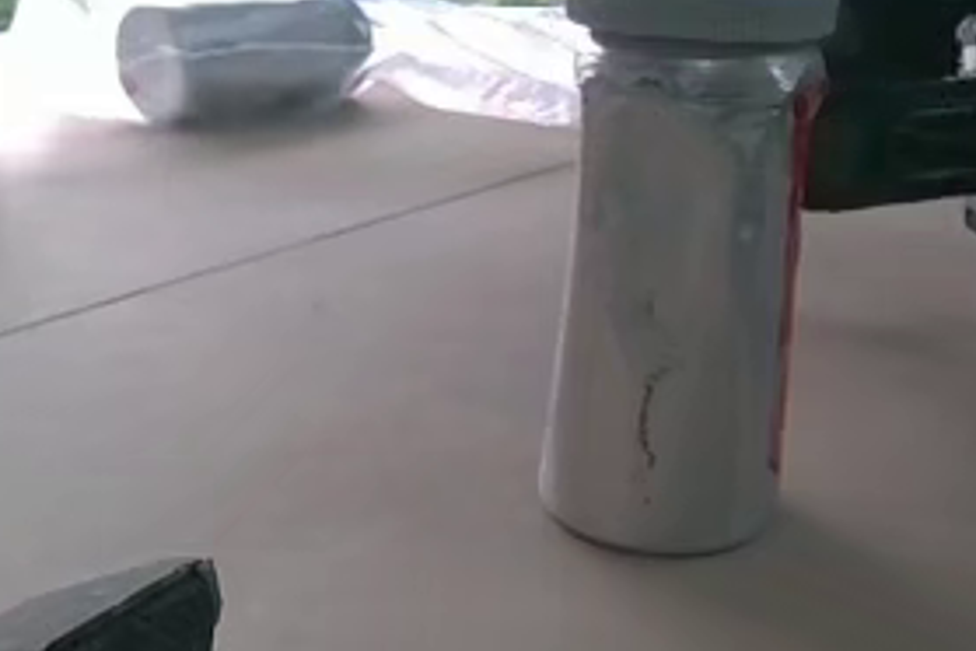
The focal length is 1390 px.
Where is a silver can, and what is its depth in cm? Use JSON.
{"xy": [701, 89], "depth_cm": 25.2}
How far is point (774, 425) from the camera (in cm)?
28.4
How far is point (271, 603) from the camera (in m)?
0.249
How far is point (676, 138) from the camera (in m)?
0.254
